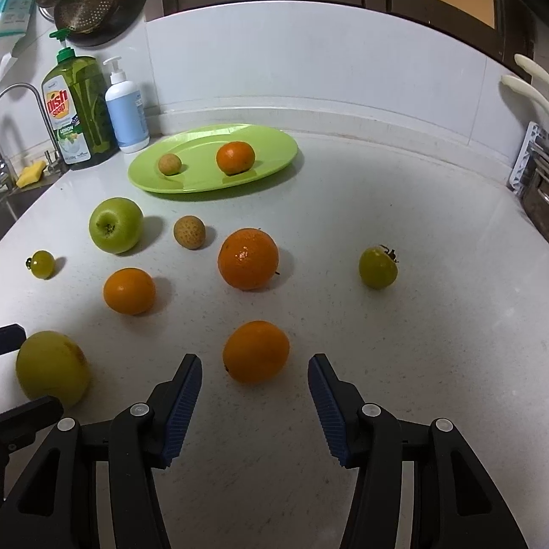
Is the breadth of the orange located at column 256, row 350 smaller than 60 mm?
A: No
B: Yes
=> B: Yes
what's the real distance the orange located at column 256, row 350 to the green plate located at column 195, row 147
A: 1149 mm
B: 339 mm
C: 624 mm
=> B: 339 mm
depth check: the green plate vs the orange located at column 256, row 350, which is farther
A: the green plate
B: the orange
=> A: the green plate
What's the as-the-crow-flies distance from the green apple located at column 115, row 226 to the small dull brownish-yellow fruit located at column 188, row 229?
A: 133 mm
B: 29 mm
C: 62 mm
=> C: 62 mm
